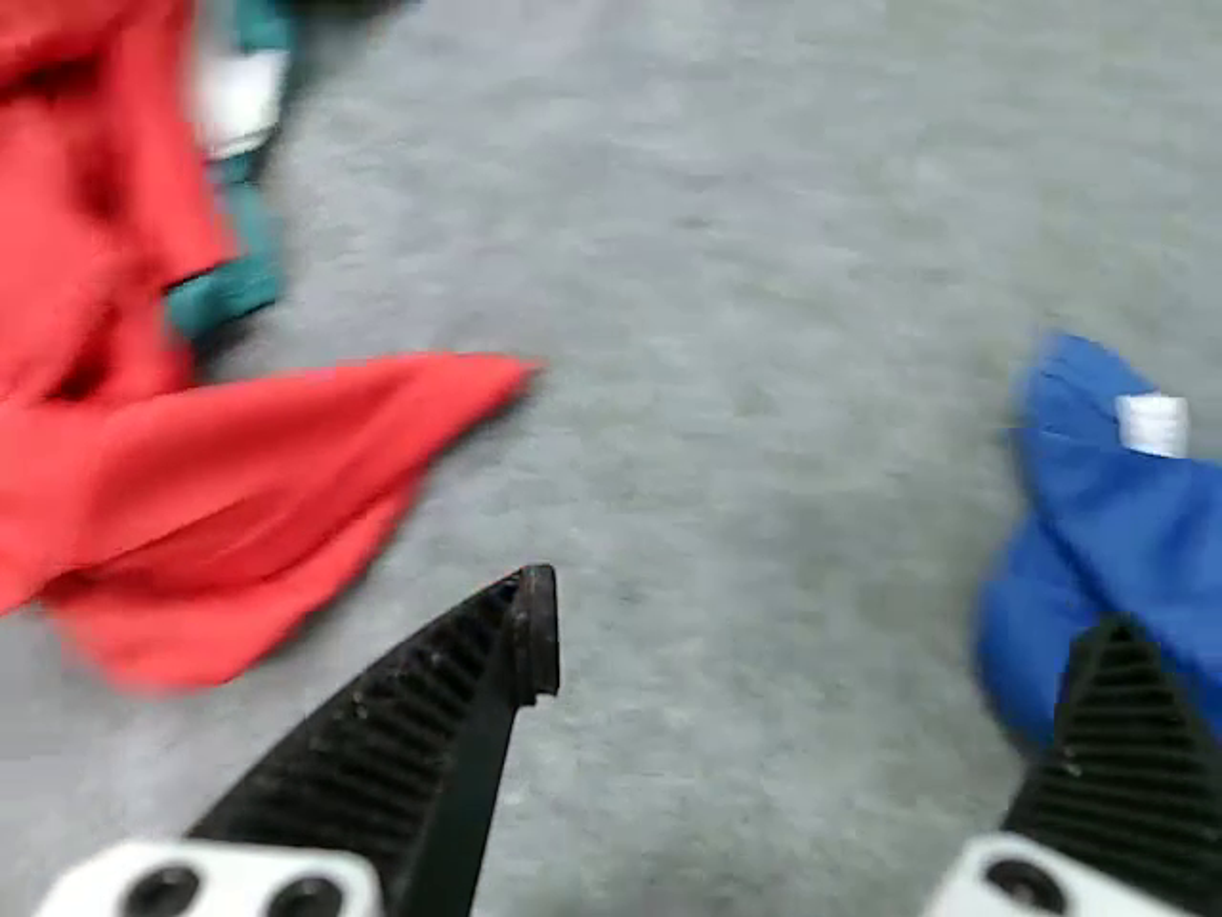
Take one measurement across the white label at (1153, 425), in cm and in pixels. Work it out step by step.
Real span ≈ 1.8 cm
Edges: (1153, 394), (1153, 453)
Apparent span = 453 − 394 = 59 px
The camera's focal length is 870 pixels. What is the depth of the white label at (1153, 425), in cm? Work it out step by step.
Depth = focal length × real span ÷ apparent span = 870 × 1.8 ÷ 59 = 26.5 cm
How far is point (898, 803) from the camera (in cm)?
25.1
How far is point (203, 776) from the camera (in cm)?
24.9
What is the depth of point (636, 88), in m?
0.280
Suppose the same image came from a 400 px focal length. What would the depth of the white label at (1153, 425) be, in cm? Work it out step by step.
Depth = focal length × real span ÷ apparent span = 400 × 1.8 ÷ 59 = 12.2 cm
